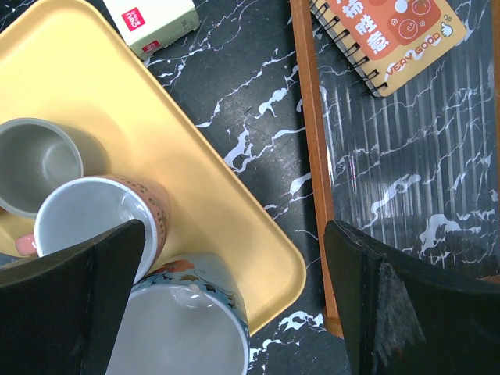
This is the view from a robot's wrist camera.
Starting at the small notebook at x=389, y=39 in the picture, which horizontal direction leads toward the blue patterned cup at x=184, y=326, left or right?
left
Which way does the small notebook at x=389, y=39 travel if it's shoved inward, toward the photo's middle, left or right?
left
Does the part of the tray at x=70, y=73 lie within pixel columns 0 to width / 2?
yes
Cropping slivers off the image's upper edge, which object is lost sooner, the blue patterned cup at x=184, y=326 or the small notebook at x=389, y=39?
the small notebook
